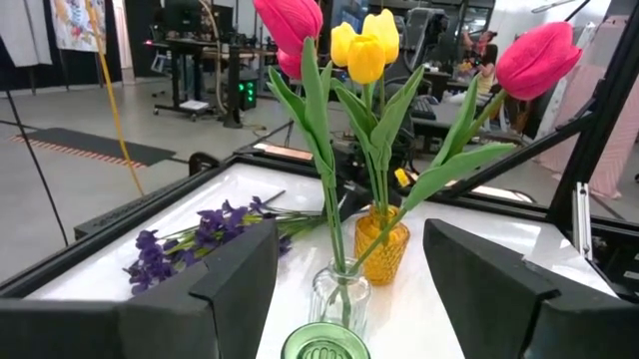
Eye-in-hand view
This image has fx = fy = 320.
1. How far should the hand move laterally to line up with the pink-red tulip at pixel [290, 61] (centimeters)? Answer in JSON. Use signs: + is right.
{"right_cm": -3.2}
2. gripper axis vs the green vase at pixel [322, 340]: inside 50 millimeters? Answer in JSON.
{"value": false}
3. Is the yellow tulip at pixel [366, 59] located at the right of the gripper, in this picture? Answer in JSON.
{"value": true}
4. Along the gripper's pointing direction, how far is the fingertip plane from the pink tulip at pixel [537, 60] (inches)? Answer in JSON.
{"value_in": 4.3}
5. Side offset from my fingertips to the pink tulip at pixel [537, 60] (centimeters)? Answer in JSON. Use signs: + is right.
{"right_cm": 11.8}
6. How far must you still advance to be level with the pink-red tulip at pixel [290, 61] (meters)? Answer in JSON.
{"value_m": 0.129}
